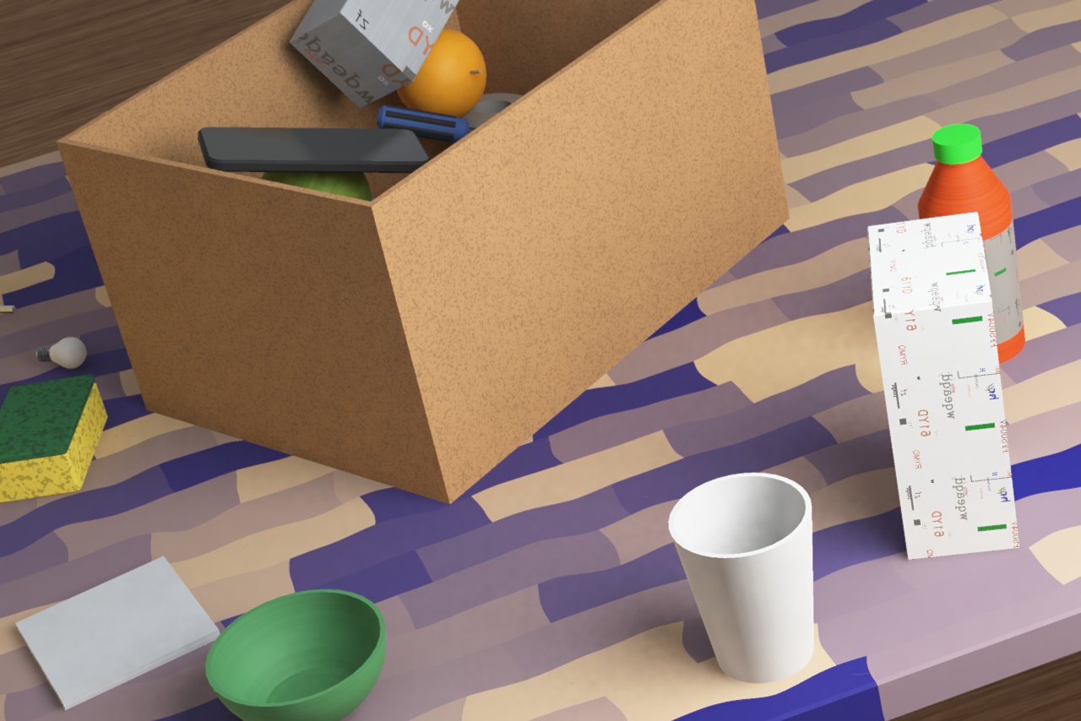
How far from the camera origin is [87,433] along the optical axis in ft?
5.310

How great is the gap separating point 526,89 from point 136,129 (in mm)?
358

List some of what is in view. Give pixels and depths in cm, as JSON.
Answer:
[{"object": "sponge", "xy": [48, 436], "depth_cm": 158.5}, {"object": "screwdriver", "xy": [423, 123], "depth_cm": 167.6}]

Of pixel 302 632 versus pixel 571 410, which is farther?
pixel 571 410

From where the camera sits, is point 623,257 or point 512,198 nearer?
point 512,198

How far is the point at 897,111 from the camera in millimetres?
1846

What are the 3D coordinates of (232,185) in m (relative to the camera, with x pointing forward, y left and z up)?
(1.453, 0.196, 0.111)

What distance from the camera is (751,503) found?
1.279 meters

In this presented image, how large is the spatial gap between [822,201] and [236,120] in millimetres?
446

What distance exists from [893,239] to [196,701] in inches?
19.37

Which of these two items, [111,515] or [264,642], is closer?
[264,642]

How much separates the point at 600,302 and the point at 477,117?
0.253 metres

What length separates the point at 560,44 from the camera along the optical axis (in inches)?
70.01

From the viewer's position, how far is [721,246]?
1.664 m

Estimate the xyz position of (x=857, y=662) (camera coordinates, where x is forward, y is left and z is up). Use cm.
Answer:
(126.7, -17.6, -16.7)

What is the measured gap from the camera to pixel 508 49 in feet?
5.965

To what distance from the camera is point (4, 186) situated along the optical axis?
2075 mm

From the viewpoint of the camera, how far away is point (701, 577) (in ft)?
4.040
